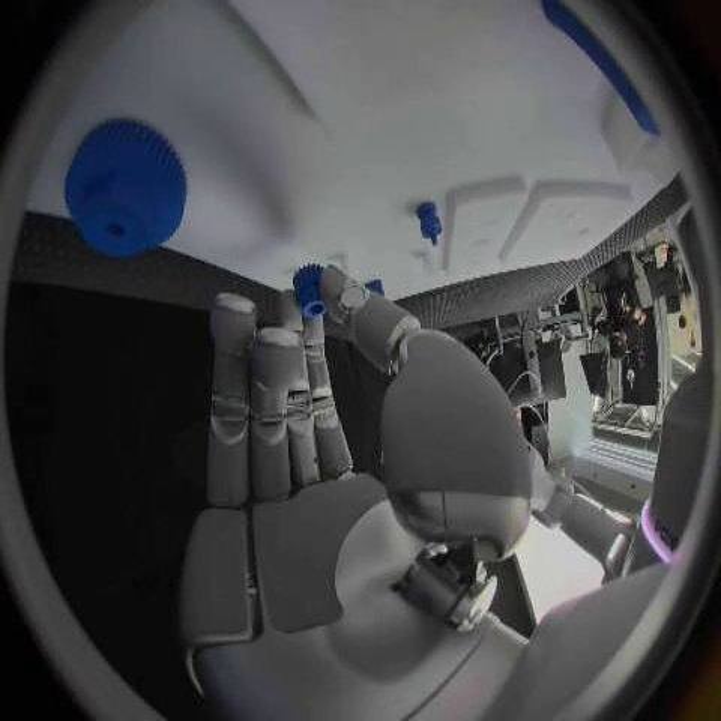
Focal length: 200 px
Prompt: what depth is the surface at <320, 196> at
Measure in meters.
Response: About 0.094 meters

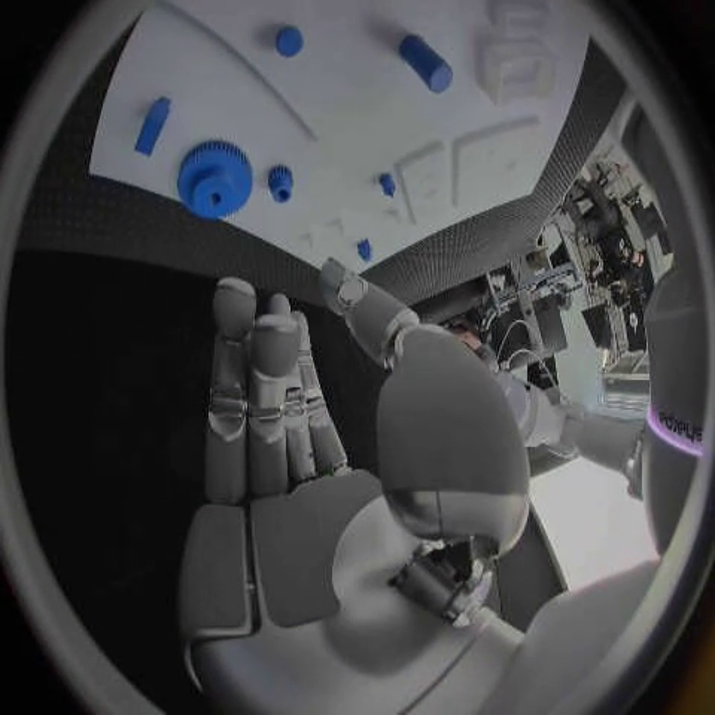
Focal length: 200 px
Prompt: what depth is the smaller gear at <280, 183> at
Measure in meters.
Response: About 0.130 meters

